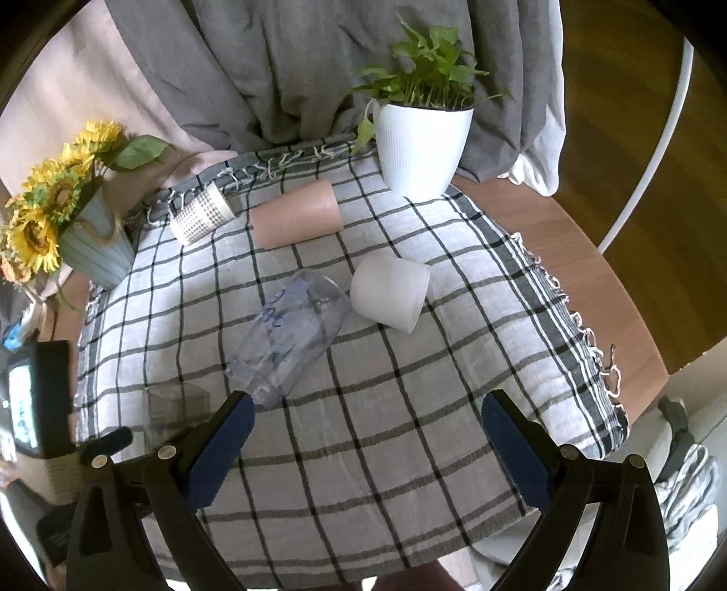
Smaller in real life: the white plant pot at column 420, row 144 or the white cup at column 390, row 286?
The white cup.
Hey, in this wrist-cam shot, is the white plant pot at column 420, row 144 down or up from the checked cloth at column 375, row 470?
Up.
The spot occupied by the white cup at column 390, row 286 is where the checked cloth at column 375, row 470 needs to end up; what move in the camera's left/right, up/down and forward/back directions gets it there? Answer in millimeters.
Right by 13 millimetres, then up by 161 millimetres, then forward by 28 millimetres.
